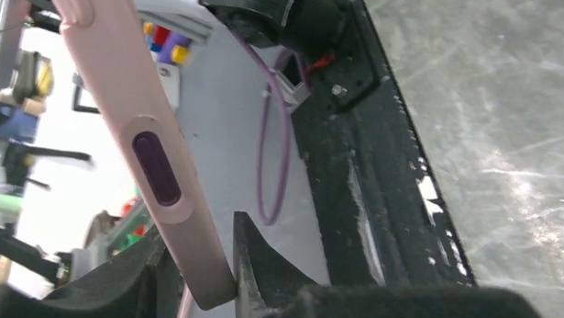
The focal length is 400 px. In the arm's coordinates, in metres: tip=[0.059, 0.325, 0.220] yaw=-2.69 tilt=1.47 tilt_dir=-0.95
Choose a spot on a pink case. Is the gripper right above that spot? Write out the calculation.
Pink case: at (135, 124)
Where the gripper would land: (496, 284)
Gap right in the picture ≈ 0.055 m (as if seen from straight overhead; perspective puts the point's pixel left of the landing spot)
Gap up in the picture ≈ -0.009 m (as if seen from straight overhead; perspective puts the point's pixel above the landing spot)
Picture right, in the arm's axes = (cos(yaw), sin(yaw)) = (cos(-2.69), sin(-2.69)) = (-0.900, -0.436)
Picture up, in the arm's axes = (-sin(yaw), cos(yaw)) = (0.436, -0.900)
Move = gap right * picture right + gap up * picture up = 0.055 * (-0.900, -0.436) + (-0.009) * (0.436, -0.900) = (-0.053, -0.016) m
Goal = tip + move = (0.059, 0.325) + (-0.053, -0.016) = (0.006, 0.309) m
Length of the move = sqrt((-0.053)^2 + (-0.016)^2) = 0.055 m
Lined up (within 0.02 m)? 0.055 >= 0.02, so no
